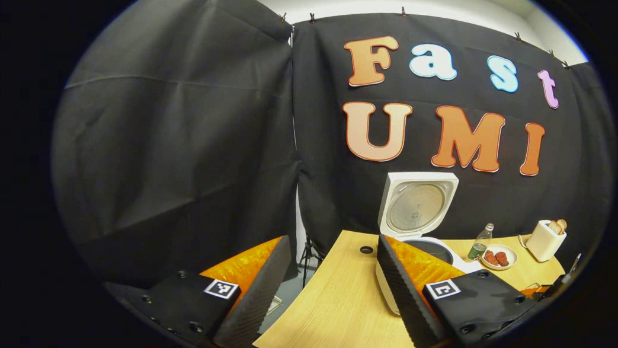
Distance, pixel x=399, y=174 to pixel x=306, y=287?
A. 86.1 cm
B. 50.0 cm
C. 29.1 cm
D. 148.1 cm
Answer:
B. 50.0 cm
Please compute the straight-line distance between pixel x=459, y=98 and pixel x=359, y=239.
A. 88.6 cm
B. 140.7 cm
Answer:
A. 88.6 cm
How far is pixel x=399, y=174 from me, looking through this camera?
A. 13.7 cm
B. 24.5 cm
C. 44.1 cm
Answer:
C. 44.1 cm
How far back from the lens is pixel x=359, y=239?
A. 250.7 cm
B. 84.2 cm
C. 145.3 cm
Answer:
B. 84.2 cm
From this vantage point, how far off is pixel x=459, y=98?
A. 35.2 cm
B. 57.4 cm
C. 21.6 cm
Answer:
B. 57.4 cm
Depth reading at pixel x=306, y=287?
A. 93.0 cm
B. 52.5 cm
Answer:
B. 52.5 cm
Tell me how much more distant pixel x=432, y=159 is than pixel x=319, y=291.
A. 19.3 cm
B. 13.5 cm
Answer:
A. 19.3 cm
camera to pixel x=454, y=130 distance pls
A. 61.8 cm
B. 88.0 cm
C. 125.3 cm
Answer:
A. 61.8 cm
